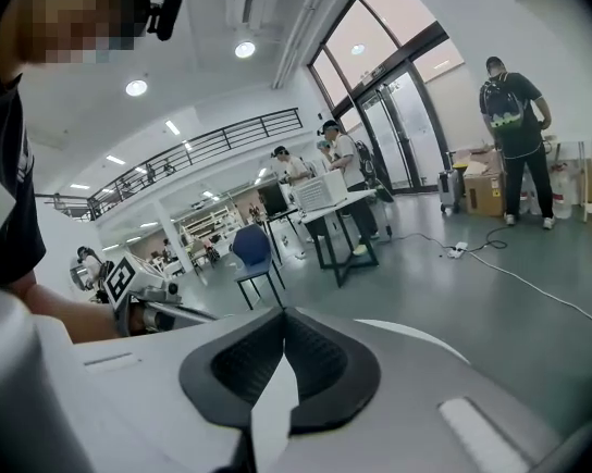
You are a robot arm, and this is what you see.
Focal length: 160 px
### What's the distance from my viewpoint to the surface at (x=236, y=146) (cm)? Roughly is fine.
435 centimeters or so.

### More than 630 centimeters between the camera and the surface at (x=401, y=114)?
no

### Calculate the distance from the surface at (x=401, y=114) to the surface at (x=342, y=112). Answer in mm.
About 1779 millimeters, straight-line.

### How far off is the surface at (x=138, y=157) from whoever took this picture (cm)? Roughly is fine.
Roughly 436 centimeters.

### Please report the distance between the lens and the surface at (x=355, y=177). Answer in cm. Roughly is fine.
I'd say 179 centimeters.

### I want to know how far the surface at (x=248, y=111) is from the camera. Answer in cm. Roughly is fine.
The surface at (x=248, y=111) sits about 438 centimeters away.

